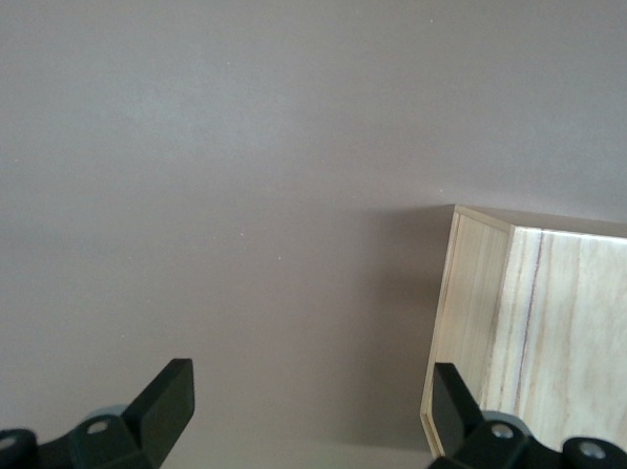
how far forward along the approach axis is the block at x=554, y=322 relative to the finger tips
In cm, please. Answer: That'd be 24.1 cm.
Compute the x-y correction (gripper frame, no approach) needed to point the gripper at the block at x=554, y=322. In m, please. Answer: The alignment correction needed for the block at x=554, y=322 in the gripper's frame is 0.226 m to the right and 0.050 m down.
